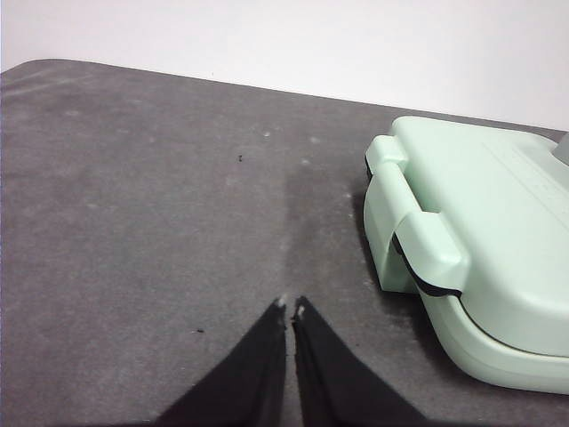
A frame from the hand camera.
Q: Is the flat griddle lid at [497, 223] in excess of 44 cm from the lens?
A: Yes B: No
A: B
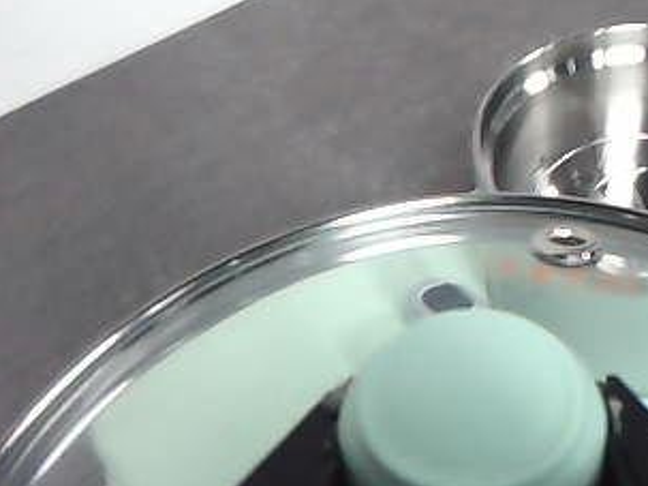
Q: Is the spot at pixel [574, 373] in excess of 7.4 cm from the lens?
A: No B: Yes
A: B
